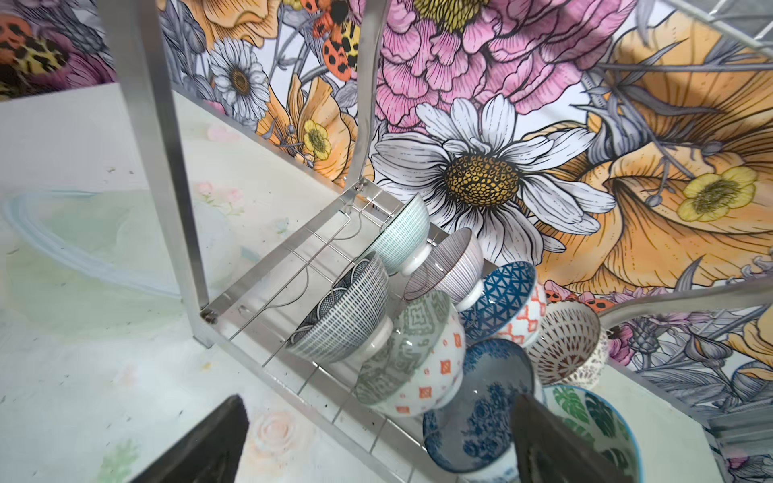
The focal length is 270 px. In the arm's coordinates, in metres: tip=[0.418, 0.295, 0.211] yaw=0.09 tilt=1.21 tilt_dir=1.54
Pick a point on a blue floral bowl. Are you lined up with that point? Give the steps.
Blue floral bowl: at (468, 438)
Where the gripper would land if it went straight down: (304, 472)
Offset right in the image ≈ 0.146 m
Offset up in the image ≈ 0.024 m
Image right, in the arm's axes = (cos(yaw), sin(yaw)) = (cos(0.09), sin(0.09)) = (0.996, 0.090)
Image up, in the arm's axes = (-sin(yaw), cos(yaw)) = (-0.090, 0.996)
Move = offset right * image right + offset up * image up = 0.146 * (0.996, 0.090) + 0.024 * (-0.090, 0.996) = (0.143, 0.037) m
Goal = tip + move = (0.418, 0.295) + (0.143, 0.037) = (0.561, 0.332) m
Distance to move = sqrt(0.143^2 + 0.037^2) = 0.148 m
Lined up (within 0.02 m)? 0.148 >= 0.02, so no
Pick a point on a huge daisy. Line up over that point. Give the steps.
Huge daisy: at (476, 173)
Where the gripper would land if it went straight down: (304, 472)
Offset right in the image ≈ 0.181 m
Offset up in the image ≈ 0.328 m
Image right, in the arm's axes = (cos(yaw), sin(yaw)) = (cos(0.09), sin(0.09)) = (0.996, 0.090)
Image up, in the arm's axes = (-sin(yaw), cos(yaw)) = (-0.090, 0.996)
Move = offset right * image right + offset up * image up = 0.181 * (0.996, 0.090) + 0.328 * (-0.090, 0.996) = (0.151, 0.343) m
Goal = tip + move = (0.418, 0.295) + (0.151, 0.343) = (0.569, 0.638) m
Distance to move = sqrt(0.151^2 + 0.343^2) = 0.375 m
Lined up to begin with (within 0.02 m)? 0.375 >= 0.02, so no
